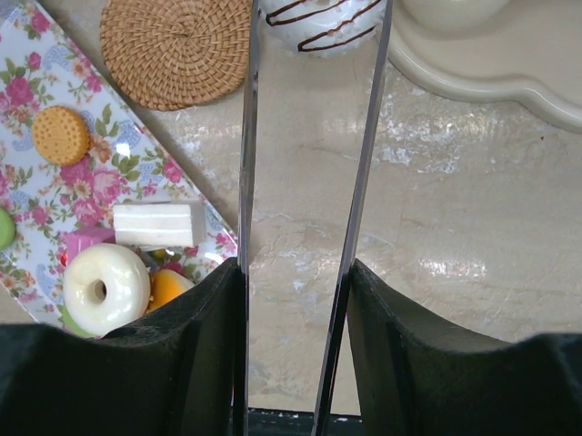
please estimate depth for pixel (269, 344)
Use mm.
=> 315
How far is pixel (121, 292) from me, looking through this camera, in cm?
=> 25
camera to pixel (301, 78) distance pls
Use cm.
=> 27
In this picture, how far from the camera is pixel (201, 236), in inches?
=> 11
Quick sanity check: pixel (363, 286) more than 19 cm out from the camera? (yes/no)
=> no
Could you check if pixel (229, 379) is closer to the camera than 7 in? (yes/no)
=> yes
